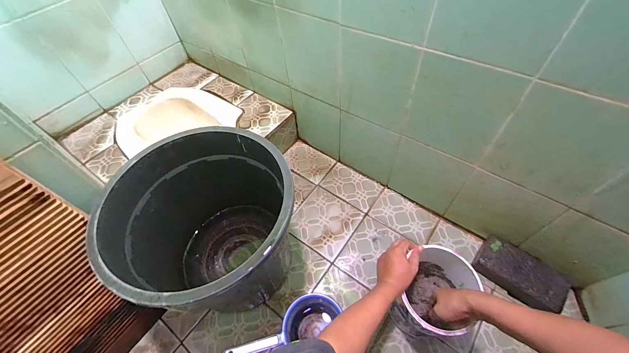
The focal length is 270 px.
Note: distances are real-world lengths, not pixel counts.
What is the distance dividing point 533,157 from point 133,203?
882mm

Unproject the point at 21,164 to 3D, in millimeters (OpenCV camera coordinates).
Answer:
(-507, -22, 472)

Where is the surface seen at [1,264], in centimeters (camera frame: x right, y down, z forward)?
(-50.5, 14.2, 44.1)

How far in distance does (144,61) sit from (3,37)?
0.39 meters

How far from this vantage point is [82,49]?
934 mm

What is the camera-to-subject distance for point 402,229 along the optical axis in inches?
35.07

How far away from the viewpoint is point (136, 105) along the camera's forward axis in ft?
3.52

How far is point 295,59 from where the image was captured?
807 millimetres

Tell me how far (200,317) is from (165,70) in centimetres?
100.6

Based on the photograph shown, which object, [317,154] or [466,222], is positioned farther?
[317,154]

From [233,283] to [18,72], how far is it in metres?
0.98

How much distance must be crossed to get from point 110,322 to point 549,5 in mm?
1072

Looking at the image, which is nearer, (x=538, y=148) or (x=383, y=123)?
(x=538, y=148)

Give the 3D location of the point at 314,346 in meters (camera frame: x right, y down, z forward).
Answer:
(0.000, 0.259, 0.416)

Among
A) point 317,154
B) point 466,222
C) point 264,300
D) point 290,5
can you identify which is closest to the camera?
point 290,5

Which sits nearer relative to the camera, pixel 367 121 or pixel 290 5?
pixel 290 5

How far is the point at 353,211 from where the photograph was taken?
0.93 m

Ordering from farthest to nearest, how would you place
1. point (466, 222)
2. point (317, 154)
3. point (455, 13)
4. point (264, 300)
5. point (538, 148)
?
point (317, 154), point (466, 222), point (264, 300), point (538, 148), point (455, 13)

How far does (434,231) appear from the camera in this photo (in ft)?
2.89

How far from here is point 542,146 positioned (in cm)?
56.2

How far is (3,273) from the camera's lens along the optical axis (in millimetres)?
453

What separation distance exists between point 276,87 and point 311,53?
0.809 feet

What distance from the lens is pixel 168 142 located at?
635 millimetres
